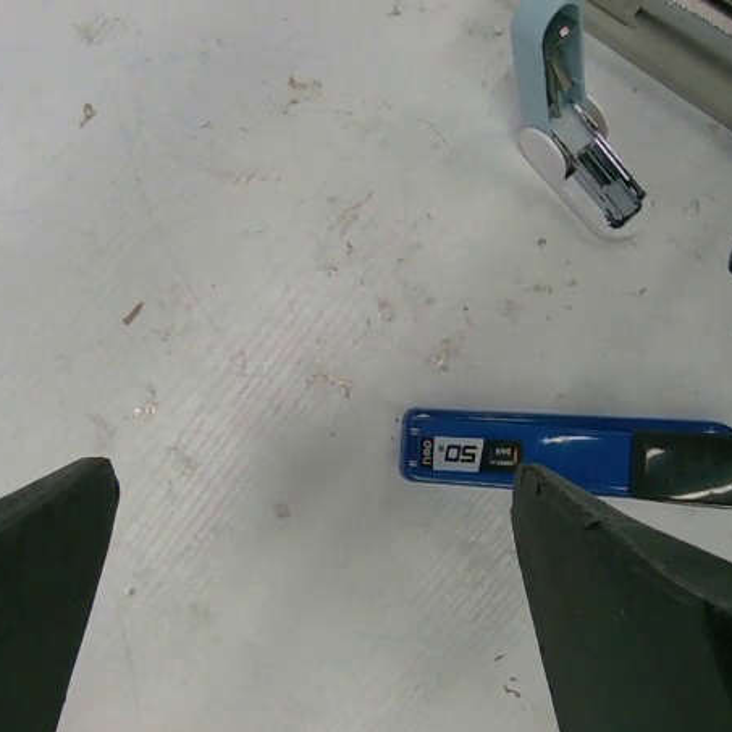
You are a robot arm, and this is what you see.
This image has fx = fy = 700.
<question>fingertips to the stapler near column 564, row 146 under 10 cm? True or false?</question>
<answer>false</answer>
